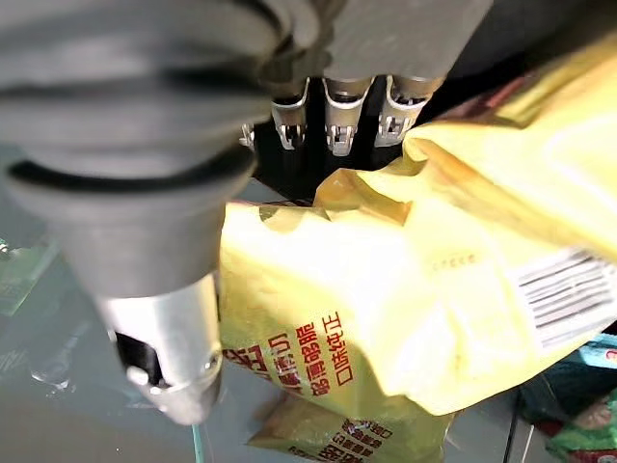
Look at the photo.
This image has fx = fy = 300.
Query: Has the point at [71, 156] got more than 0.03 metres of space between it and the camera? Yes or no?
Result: yes
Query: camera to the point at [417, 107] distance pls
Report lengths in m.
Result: 0.110 metres, roughly.
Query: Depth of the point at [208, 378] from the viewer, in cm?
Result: 8.1 centimetres or so.
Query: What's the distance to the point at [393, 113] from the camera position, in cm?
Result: Close to 11.4 centimetres.
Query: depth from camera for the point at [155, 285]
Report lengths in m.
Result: It's 0.062 metres away.
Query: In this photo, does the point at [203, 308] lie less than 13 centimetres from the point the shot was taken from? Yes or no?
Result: yes
